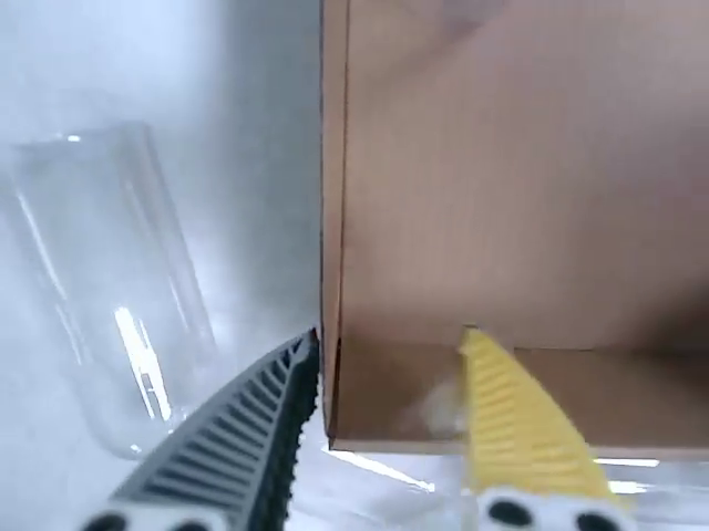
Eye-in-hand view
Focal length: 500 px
**Question:** Can you tell how far point (195, 209) is from the camera?
**Answer:** 162mm

**Question:** Please estimate how far point (649, 174) lies from point (252, 197).
**Answer:** 125mm

**Question:** Could you estimate how far the bottle near (105, 278) is from the camera?
**Answer:** 169mm

**Question:** What distance separates point (252, 197) from the camera?
**Answer:** 161mm

**Question:** Report the depth value at point (142, 72).
**Answer:** 151mm

**Question:** I'd like to know which is nearer the camera: point (581, 128) or point (569, 493).
**Answer:** Point (569, 493)

**Question:** How far away from the viewer does point (270, 329) sit?
**Answer:** 175mm

**Question:** Distance of the bottle near (105, 278) relative to point (270, 329)?
**Answer:** 58mm

